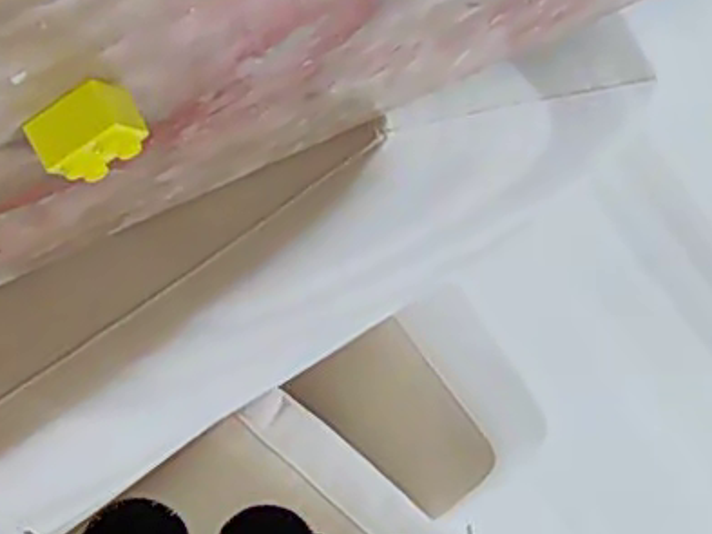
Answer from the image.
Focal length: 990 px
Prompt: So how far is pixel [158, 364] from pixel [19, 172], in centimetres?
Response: 19.2 centimetres

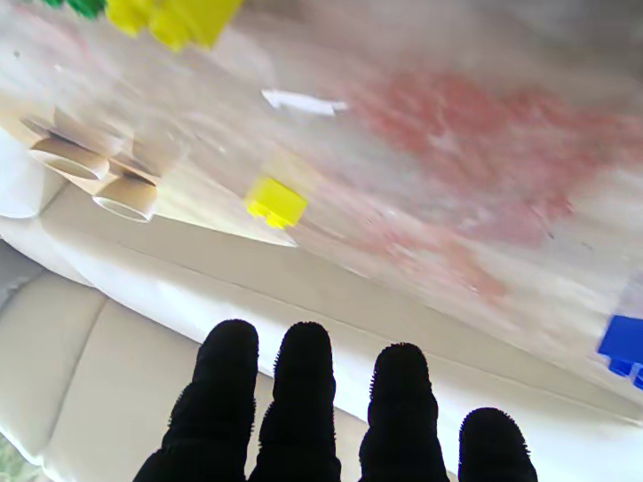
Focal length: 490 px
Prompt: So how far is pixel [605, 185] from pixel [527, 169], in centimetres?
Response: 2.0 centimetres

